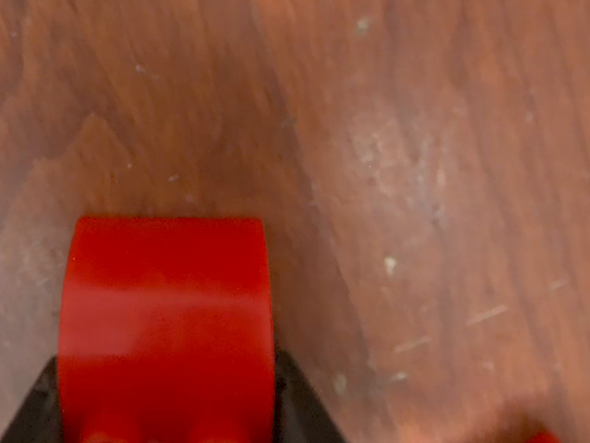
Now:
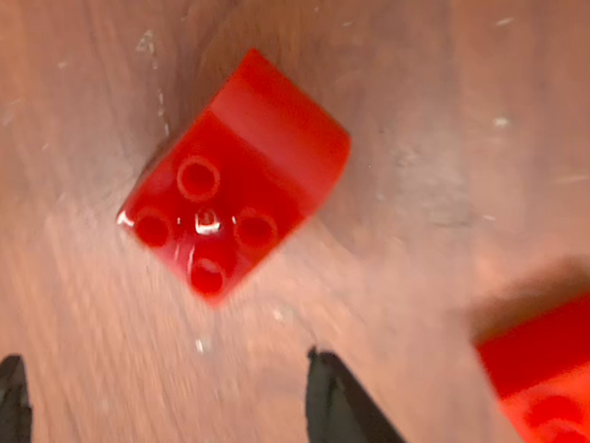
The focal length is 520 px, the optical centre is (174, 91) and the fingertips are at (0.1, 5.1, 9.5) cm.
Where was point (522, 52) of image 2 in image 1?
[397, 176]
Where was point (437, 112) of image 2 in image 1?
[311, 267]
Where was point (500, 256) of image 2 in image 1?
[425, 417]
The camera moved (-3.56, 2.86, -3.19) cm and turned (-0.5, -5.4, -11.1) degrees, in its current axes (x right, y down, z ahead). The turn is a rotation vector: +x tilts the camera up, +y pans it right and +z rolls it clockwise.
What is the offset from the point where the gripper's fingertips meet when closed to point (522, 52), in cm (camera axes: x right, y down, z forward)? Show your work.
In image 1: (397, 176)
Lens distortion: small
Corrected for the turn = (397, 176) rotated by (0.5, 5.4, 11.1) degrees = (435, 223)
Parallax in y = 223 - 52 = 171 px
Pixels from centre = 223 - 91 = 132 px
Depth = (focal length * move down - pixels from centre * move ahead) / parallax = (520 * 2.86 - 132 * (-3.19)) / 171 = (1487.2 - (-421.08)) / 171 = 1908.28 / 171 = 11.2 cm
Right of the camera = (x - centre x) * depth / focal length = (522 - 174) * 11.2 / 520 = 7.5 cm
Down from the camera = (y - centre y) * depth / focal length = (52 - 91) * 11.2 / 520 = -0.8 cm
Offset = (right, down, depth) - fingertips = (7.5, -0.8, 11.2) - (0.1, 5.1, 9.5) = (7.4, -5.9, 1.7) cm
Would closing now pinch that exact spot? no
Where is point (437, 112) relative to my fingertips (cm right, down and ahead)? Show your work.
In image 1: (311, 267)
Lens distortion: small
Corrected for the turn = (311, 267) rotated by (0.5, 5.4, 11.1) degrees = (327, 295)
Parallax in y = 295 - 112 = 183 px
Pixels from centre = 295 - 91 = 204 px
Depth = (focal length * move down - pixels from centre * move ahead) / parallax = (520 * 2.86 - 204 * (-3.19)) / 183 = (1487.2 - (-650.76)) / 183 = 2137.96 / 183 = 11.7 cm
Right of the camera = (x - centre x) * depth / focal length = (437 - 174) * 11.7 / 520 = 5.9 cm
Down from the camera = (y - centre y) * depth / focal length = (112 - 91) * 11.7 / 520 = 0.5 cm
Offset = (right, down, depth) - fingertips = (5.9, 0.5, 11.7) - (0.1, 5.1, 9.5) = (5.8, -4.6, 2.2) cm
Would closing now pinch that exact spot? no
